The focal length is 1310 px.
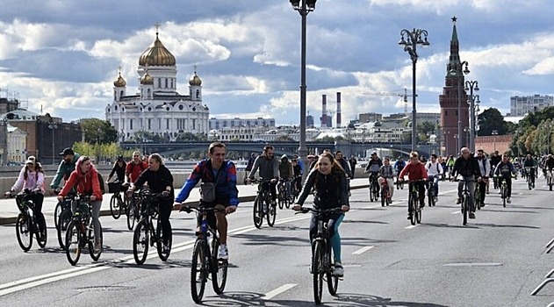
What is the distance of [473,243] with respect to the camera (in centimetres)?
2219

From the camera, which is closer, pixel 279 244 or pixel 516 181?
pixel 279 244

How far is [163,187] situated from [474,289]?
557 cm

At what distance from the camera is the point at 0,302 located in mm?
14109

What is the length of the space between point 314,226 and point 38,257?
267 inches

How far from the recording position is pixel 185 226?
2820cm

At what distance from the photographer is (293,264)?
60.2ft

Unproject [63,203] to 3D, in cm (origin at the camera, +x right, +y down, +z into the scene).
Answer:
(-336, 80, 2056)

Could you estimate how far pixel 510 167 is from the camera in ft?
128

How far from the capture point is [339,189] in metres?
14.8

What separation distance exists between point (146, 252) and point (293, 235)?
21.3 ft

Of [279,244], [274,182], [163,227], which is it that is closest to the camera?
[163,227]

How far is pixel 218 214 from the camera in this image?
14.9m

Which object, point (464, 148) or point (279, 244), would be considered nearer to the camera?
point (279, 244)

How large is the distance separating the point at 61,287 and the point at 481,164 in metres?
21.1

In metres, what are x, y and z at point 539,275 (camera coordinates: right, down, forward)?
(3.33, 1.56, 16.58)

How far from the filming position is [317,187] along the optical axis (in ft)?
48.6

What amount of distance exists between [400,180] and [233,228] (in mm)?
4460

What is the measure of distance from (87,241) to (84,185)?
93 cm

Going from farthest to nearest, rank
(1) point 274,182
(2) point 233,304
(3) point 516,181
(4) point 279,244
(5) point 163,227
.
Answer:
1. (3) point 516,181
2. (1) point 274,182
3. (4) point 279,244
4. (5) point 163,227
5. (2) point 233,304

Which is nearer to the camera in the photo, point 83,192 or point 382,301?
point 382,301

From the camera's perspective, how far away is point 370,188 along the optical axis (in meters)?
43.5

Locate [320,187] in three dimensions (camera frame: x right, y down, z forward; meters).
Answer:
(0.50, 0.38, 14.80)
